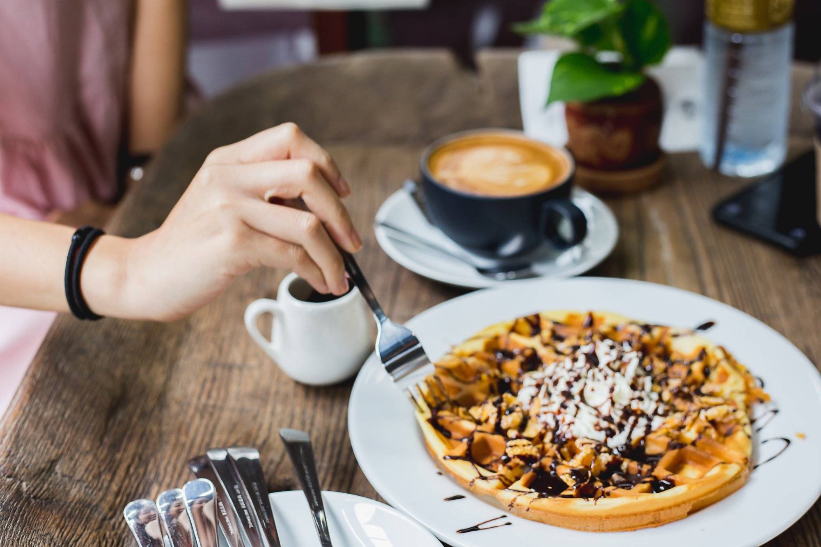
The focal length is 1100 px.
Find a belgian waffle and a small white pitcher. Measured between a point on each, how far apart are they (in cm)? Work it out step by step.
Belgian waffle: at (591, 419), depth ≈ 57.2 cm
Small white pitcher: at (314, 333), depth ≈ 62.0 cm
Offset in the image plane ≈ 15.3 cm
Depth offset = 62.0 - 57.2 = 4.8 cm
Total distance = √(offset in the image plane² + depth offset²) = √(15.3² + 4.8²) = 16.0 cm
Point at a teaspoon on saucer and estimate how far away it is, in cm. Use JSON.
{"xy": [463, 258], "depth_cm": 73.3}
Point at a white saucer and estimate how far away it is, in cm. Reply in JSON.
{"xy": [465, 273], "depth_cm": 71.5}
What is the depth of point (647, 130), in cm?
79.1
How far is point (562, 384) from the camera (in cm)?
58.8
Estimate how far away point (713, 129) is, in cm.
82.7
